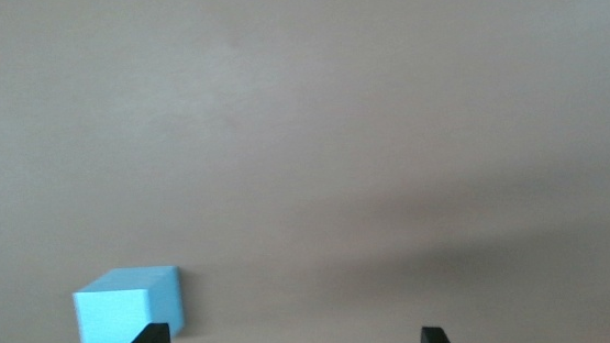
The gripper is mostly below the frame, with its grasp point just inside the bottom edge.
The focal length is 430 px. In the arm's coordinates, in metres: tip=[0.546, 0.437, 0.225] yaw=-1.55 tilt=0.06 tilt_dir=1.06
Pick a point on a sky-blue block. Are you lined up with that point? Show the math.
Sky-blue block: at (130, 298)
Spot straight below the gripper: (324, 223)
Offset right in the image ≈ -0.155 m
Offset up in the image ≈ -0.049 m
Image right, in the arm's axes = (cos(yaw), sin(yaw)) = (cos(-1.55), sin(-1.55)) = (0.021, -1.000)
Image up, in the arm's axes = (-sin(yaw), cos(yaw)) = (1.000, 0.021)
Move = offset right * image right + offset up * image up = -0.155 * (0.021, -1.000) + (-0.049) * (1.000, 0.021) = (-0.052, 0.154) m
Target = tip + move = (0.546, 0.437) + (-0.052, 0.154) = (0.494, 0.591) m
Length of the move = sqrt((-0.052)^2 + 0.154^2) = 0.163 m
Lined up (within 0.02 m)? 0.163 >= 0.02, so no
